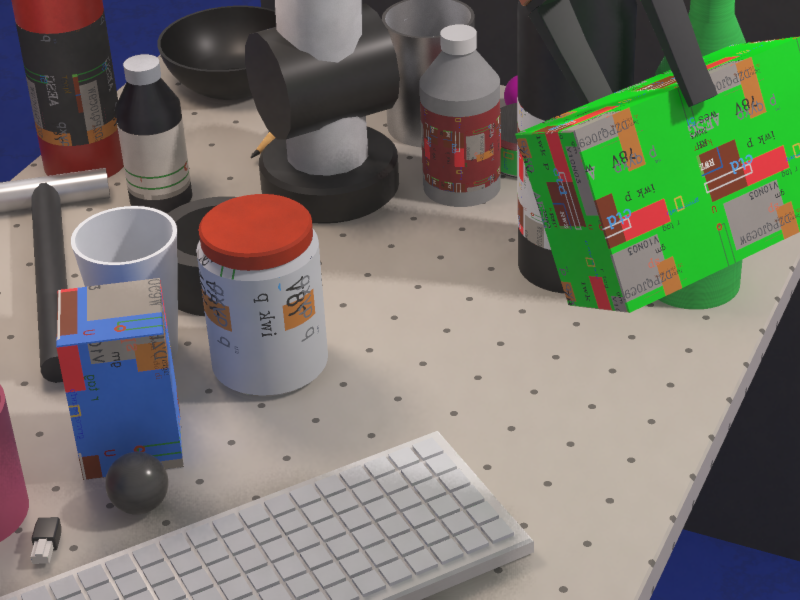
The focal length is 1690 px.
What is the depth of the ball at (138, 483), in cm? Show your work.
True span ≈ 4.2 cm
Opposite edges: (105, 483), (168, 483)
Span in pixels = 168 - 105 = 63 px
Depth = focal length × true span / span in pixels = 1690 × 4.2 / 63 = 112.7 cm
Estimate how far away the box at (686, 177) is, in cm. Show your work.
True span ≈ 11.6 cm
Opposite edges: (647, 80), (723, 267)
Span in pixels = √((723 - 647)² + (267 - 80)²) = 202 px
Depth = focal length × true span / span in pixels = 1690 × 11.6 / 202 = 97.0 cm
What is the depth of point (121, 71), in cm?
311.7
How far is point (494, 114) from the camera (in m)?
1.427
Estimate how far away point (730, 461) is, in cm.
199.1
